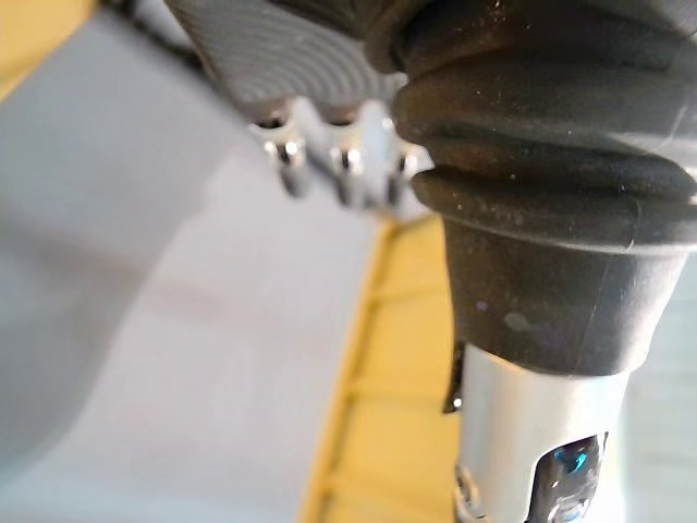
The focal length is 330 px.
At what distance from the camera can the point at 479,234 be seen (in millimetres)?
62

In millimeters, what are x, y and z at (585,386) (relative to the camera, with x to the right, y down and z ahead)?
(43, 22, 63)

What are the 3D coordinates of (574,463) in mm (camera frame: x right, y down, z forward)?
(45, 40, 68)

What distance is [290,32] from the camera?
0.211ft

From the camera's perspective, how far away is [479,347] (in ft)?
0.230

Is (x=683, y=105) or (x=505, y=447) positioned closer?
(x=683, y=105)

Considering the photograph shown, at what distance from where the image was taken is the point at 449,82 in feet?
0.183

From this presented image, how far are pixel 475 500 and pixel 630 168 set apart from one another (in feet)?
0.249

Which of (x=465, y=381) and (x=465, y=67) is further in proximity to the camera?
(x=465, y=381)

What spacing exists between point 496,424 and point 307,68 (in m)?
0.088

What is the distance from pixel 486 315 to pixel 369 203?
0.100 m

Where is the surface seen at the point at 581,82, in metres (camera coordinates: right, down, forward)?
(0.031, -0.027, 0.047)

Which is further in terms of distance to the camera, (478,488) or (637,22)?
(478,488)

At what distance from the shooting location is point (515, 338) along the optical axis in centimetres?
6.4

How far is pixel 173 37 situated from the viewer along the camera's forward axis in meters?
0.528

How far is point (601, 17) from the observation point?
4.5cm

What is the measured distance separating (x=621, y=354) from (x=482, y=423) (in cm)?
3.1

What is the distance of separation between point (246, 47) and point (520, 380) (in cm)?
8.9

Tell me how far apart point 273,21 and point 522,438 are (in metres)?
0.101

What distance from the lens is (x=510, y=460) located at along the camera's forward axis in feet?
0.233

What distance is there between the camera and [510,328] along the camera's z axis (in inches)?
2.52
